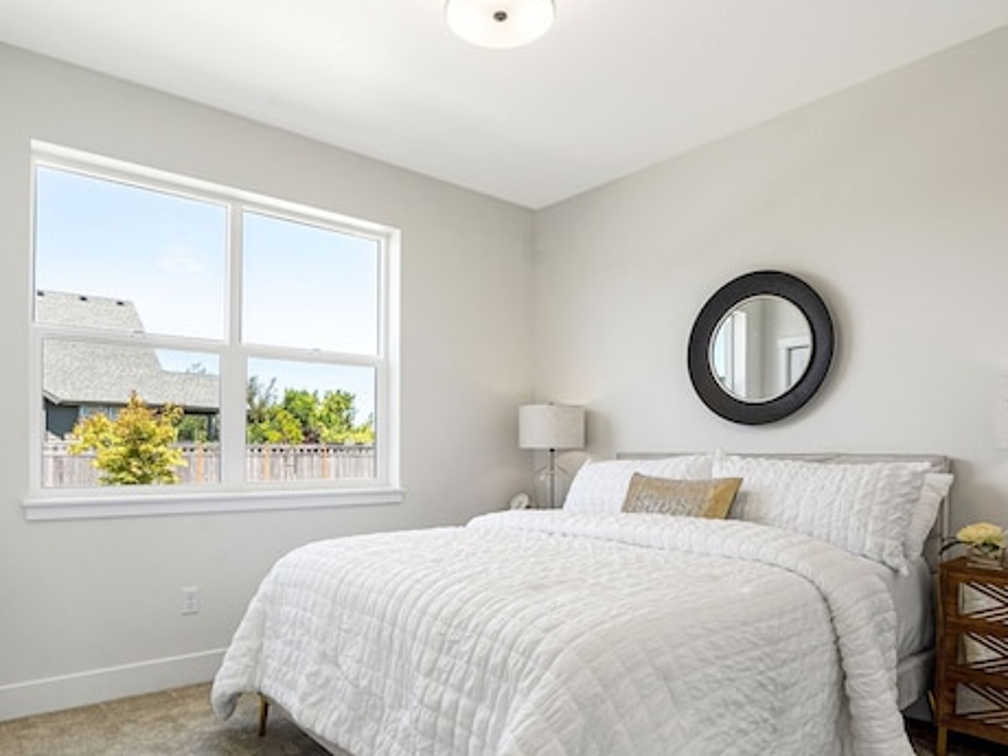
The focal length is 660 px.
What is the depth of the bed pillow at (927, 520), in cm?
240.4
